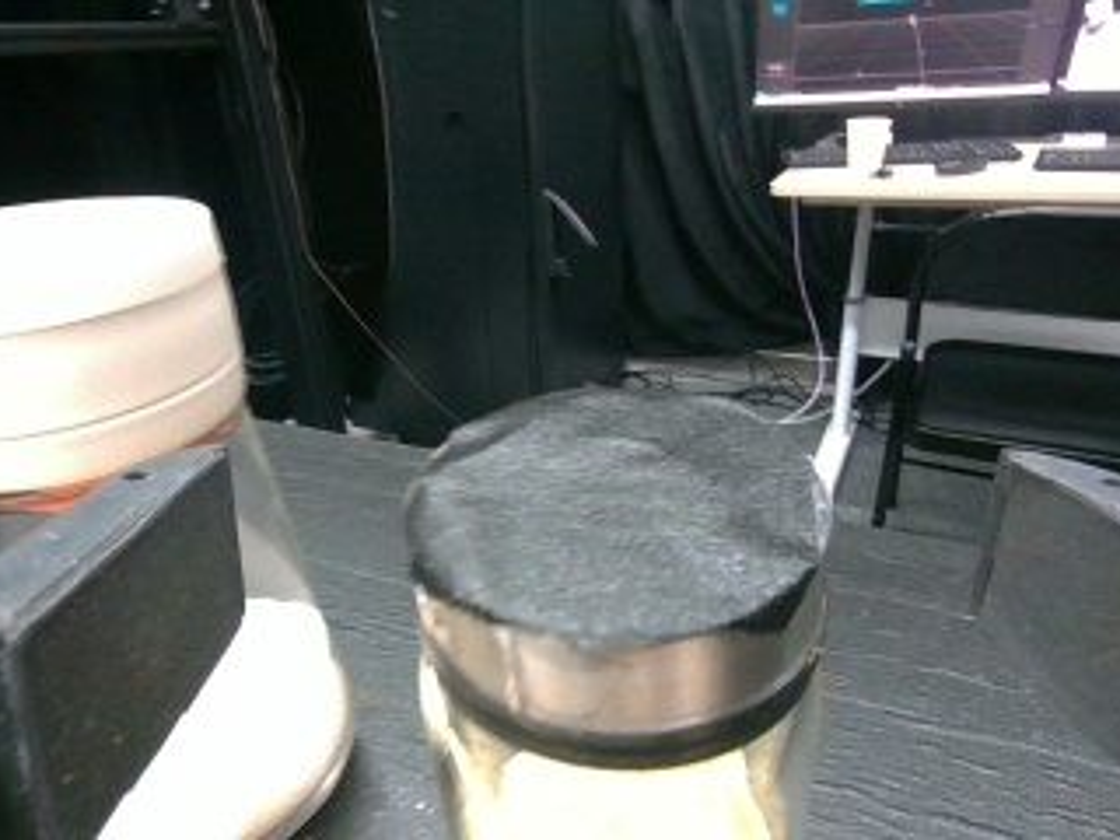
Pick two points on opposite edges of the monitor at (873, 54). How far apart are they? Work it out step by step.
True size ≈ 58.3 cm
Opposite edges: (761, 54), (1065, 54)
Size in the image = 1065 − 761 = 304 px
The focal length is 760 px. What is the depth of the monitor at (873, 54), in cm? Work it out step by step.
Distance from the camera = focal length × true size ÷ size in the image = 760 × 58.3 ÷ 304 = 145.8 cm
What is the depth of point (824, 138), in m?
1.78
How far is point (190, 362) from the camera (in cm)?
12.8
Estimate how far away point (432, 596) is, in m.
0.09
